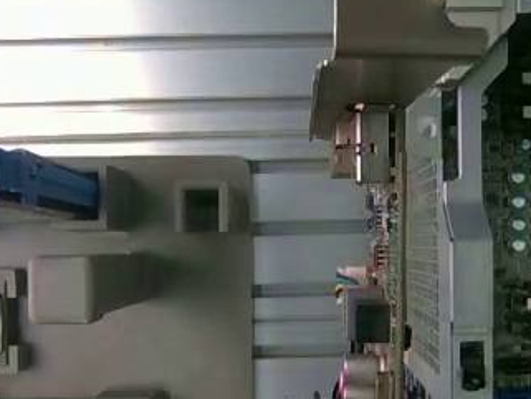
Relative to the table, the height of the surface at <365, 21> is 31.1cm.
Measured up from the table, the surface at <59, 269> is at 14.5cm.
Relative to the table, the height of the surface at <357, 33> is 31.1cm.
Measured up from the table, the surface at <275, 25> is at 0.0cm.
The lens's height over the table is 41.9cm.
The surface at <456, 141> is 15.0cm above the table.
